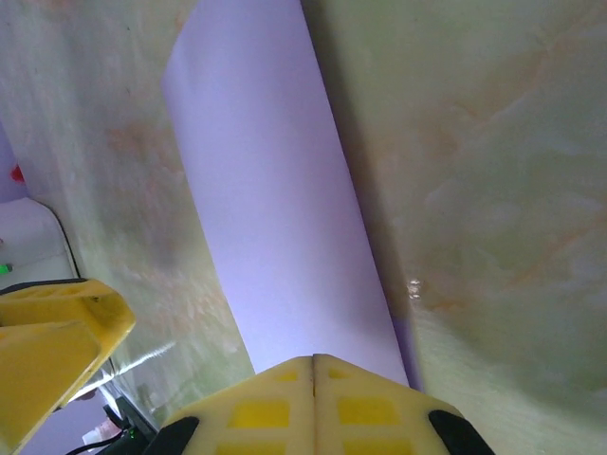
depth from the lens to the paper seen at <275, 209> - 5 in
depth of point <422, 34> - 3 in
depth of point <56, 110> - 12 in
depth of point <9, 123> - 19 in
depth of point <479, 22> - 3 in
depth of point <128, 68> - 7 in
